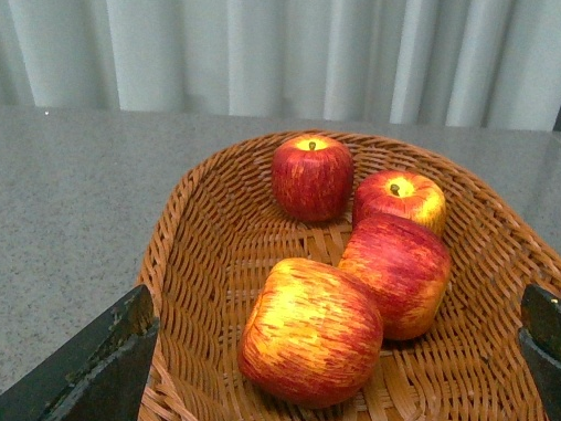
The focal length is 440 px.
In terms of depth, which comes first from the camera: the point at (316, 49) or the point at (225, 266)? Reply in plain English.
The point at (225, 266) is closer.

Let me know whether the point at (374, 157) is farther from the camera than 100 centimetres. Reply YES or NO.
NO

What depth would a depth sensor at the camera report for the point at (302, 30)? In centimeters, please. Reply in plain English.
Somewhere near 62.1 centimetres.

